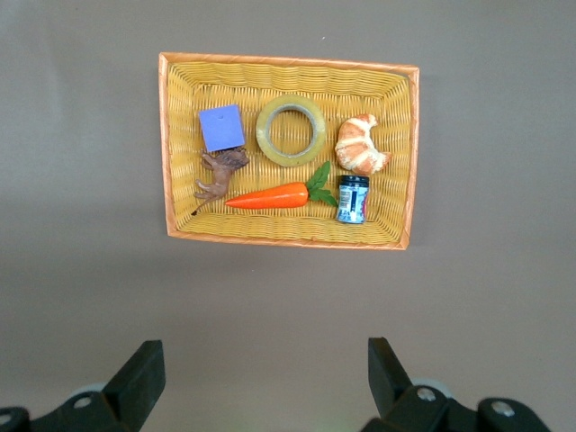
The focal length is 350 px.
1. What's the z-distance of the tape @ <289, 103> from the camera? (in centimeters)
56.1
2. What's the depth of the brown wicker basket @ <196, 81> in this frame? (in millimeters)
566
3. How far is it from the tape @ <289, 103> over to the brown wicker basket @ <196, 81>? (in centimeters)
15.6
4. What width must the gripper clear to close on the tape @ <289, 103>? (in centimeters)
11.3
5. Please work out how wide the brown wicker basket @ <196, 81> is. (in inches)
15.5
